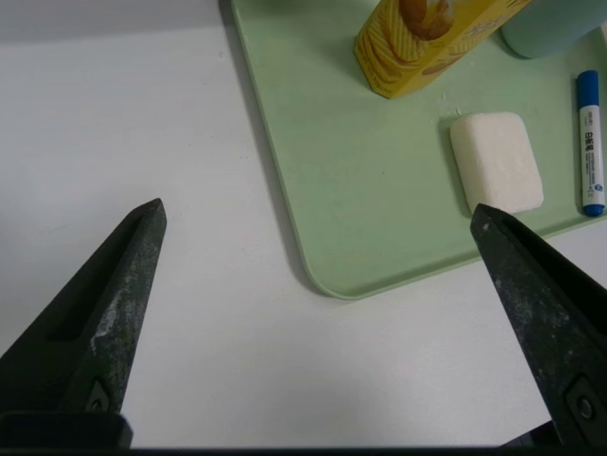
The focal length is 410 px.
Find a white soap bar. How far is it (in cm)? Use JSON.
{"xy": [488, 134], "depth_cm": 32.8}
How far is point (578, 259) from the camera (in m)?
0.369
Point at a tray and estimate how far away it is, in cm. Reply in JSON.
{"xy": [361, 144], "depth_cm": 32.4}
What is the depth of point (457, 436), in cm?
30.5
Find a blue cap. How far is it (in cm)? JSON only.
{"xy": [588, 77], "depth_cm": 39.5}
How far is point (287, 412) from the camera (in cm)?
27.3
